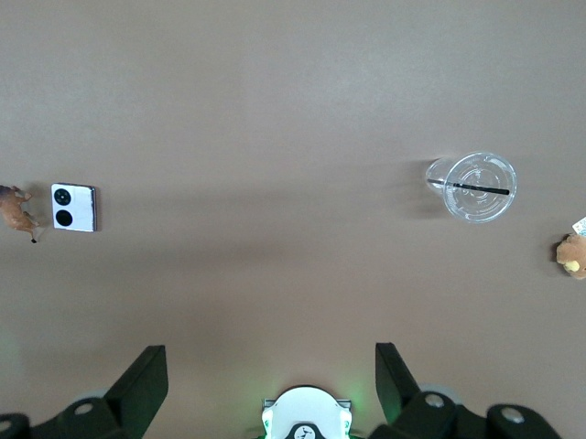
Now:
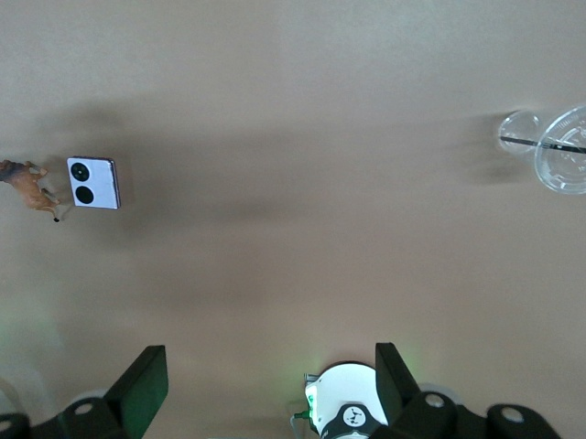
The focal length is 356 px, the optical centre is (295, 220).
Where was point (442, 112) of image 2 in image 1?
[379, 157]
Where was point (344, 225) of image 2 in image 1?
[299, 252]
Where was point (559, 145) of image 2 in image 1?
[461, 184]
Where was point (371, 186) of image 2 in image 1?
[321, 218]
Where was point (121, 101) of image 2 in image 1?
[106, 137]
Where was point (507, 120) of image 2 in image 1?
[432, 165]
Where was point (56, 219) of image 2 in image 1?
[33, 241]
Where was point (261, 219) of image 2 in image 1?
[225, 246]
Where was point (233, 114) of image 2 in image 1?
[203, 152]
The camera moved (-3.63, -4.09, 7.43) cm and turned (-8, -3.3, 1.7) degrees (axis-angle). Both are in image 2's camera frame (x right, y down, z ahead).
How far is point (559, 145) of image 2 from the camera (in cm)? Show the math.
Match in image 1: (461, 184)
Lens distortion: small
Without the rotation = (461, 184) rotated by (8, 3.3, -1.7) degrees = (489, 125)
Shift in x = 489 - 559 = -70 px
Pixels from centre = 489 - 295 = 194 px
Depth = (focal length * move right - pixels from centre * move ahead) / shift = (356 * (-3.63) - 194 * 7.43) / (-70) = (-1292.28 - 1441.42) / (-70) = -2733.7 / (-70) = 39.1 cm
